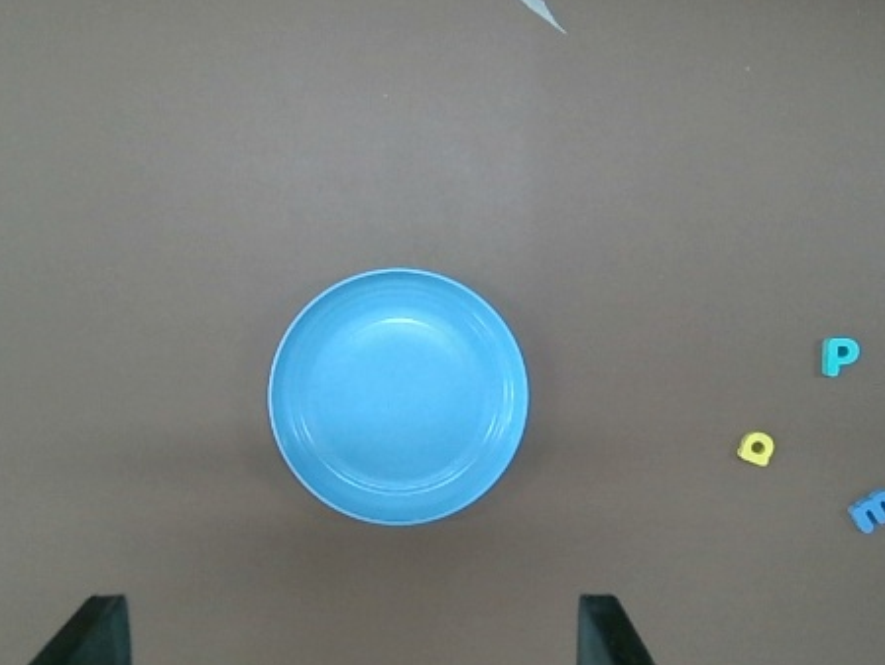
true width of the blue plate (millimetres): 197
